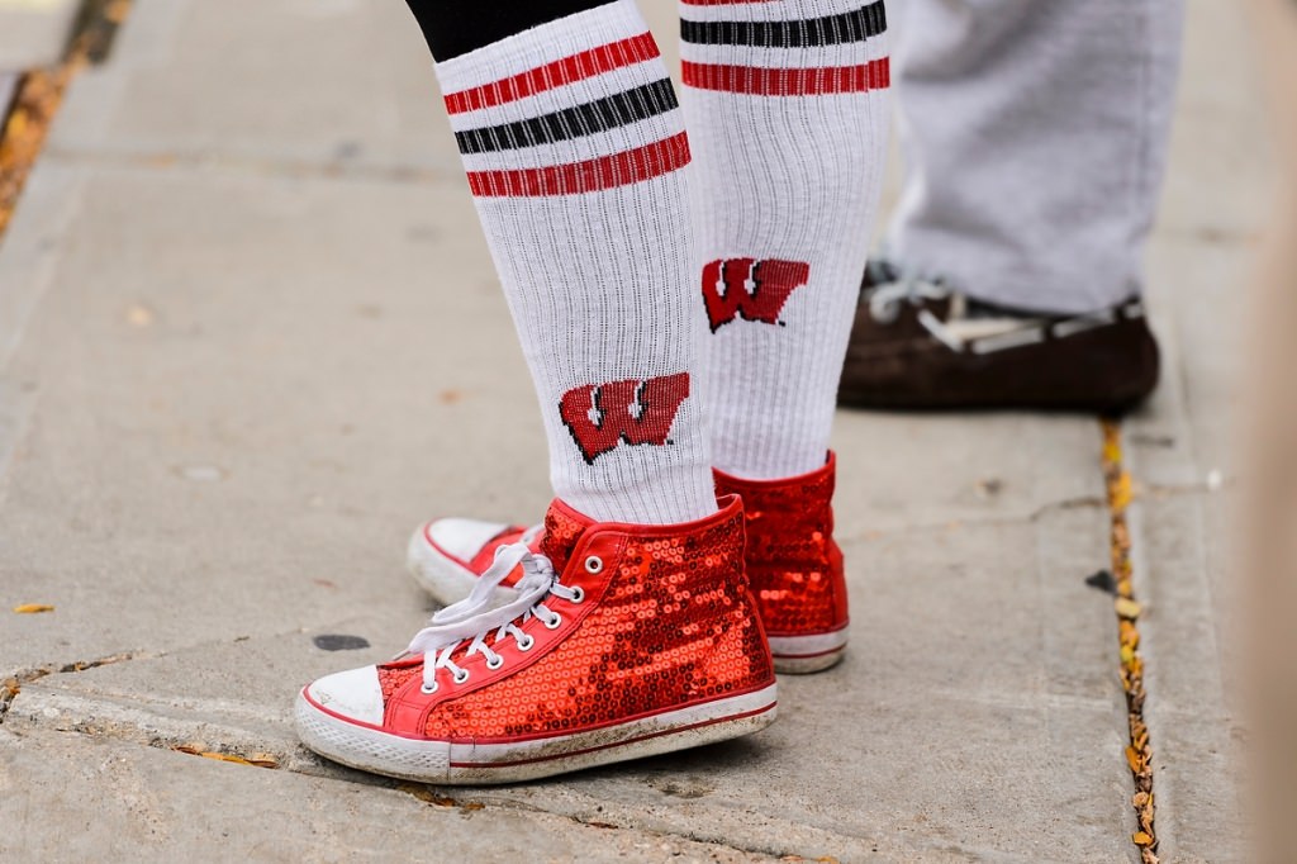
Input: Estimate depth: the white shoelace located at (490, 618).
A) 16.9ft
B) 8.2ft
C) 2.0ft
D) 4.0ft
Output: D
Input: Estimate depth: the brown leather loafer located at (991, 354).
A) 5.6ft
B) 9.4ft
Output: A
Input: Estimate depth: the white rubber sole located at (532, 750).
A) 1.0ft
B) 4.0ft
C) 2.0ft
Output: B
